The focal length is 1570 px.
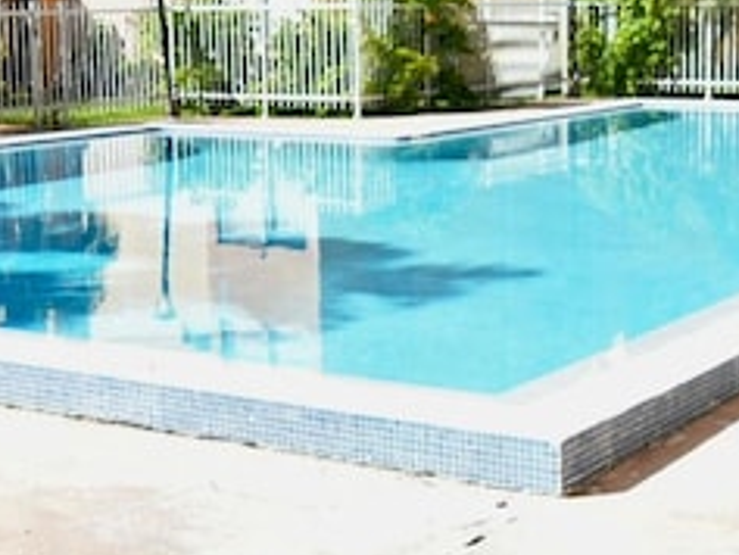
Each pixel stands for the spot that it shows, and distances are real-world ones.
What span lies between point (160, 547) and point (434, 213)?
883cm

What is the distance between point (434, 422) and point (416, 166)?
11633 mm

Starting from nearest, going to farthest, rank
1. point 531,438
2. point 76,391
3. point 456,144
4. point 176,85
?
point 531,438, point 76,391, point 456,144, point 176,85

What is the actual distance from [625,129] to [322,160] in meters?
4.84

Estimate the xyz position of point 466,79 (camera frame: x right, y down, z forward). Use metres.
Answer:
(1.38, -2.82, 22.29)

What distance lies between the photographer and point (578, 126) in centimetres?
2075

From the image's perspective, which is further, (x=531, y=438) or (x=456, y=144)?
(x=456, y=144)

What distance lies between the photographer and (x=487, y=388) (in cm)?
739

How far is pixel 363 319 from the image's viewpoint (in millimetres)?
9026

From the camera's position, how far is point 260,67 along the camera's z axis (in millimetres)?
21494

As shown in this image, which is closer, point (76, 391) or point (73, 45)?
point (76, 391)

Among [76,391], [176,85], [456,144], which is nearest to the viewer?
[76,391]

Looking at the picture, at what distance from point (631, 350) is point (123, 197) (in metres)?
9.02

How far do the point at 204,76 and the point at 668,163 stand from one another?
306 inches

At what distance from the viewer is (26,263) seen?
37.0 ft

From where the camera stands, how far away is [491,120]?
20140 millimetres

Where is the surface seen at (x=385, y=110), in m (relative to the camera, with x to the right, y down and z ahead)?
(0.22, -2.26, 21.31)

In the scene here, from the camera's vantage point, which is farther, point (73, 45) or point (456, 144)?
point (73, 45)

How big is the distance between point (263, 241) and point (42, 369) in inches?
232

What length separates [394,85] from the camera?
21.1 m

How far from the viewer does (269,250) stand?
456 inches

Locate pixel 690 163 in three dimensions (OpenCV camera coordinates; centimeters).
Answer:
(343, -122, 1654)

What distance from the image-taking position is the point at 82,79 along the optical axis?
22.3 metres
